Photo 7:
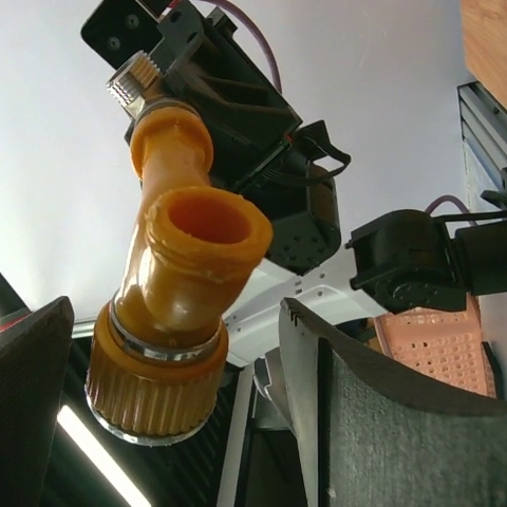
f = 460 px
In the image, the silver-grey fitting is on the left.
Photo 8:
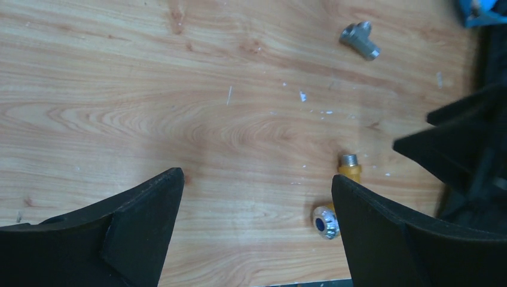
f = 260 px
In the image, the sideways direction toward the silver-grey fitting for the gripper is right.
